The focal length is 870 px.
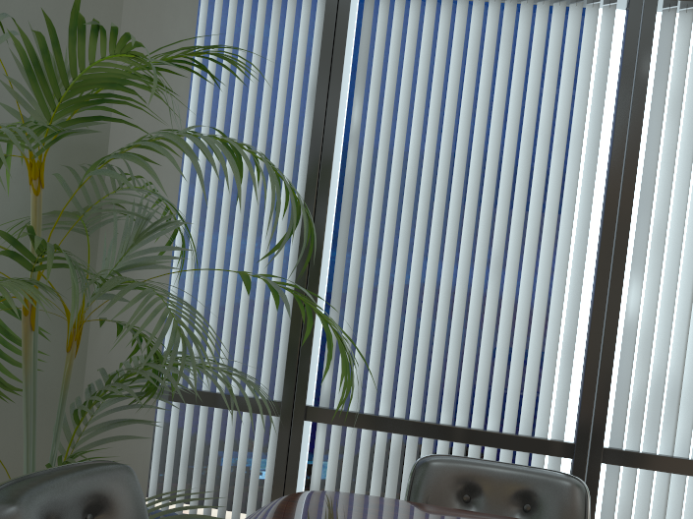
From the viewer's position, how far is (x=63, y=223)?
359 cm

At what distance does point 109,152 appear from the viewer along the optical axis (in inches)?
152

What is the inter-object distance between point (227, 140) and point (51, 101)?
2.39 ft

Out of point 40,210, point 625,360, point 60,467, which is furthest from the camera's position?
point 625,360

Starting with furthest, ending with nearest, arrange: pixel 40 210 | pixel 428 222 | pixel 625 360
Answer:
pixel 428 222
pixel 625 360
pixel 40 210

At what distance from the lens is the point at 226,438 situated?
4707 mm

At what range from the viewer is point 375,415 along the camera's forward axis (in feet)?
14.6

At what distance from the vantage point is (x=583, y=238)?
4334 mm

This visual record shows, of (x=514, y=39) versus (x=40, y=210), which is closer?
(x=40, y=210)

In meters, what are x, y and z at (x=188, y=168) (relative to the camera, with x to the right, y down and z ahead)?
(-0.86, -0.49, 4.79)

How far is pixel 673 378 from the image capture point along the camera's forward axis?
4.22 m

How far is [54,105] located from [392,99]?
78.4 inches

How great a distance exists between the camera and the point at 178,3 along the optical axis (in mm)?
4408

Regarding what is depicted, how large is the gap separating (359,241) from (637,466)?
5.91 ft

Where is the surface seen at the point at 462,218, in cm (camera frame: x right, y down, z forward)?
(61, -21, 452)

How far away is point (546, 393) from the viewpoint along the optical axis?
435cm

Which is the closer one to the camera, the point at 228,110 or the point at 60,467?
the point at 60,467

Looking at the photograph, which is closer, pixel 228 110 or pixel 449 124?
pixel 449 124

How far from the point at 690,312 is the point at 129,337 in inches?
108

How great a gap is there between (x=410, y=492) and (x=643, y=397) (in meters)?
1.69

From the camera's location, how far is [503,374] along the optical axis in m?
4.38

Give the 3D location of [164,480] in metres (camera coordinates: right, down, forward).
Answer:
(-1.00, 1.22, 4.77)

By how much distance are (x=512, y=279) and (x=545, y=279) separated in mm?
163
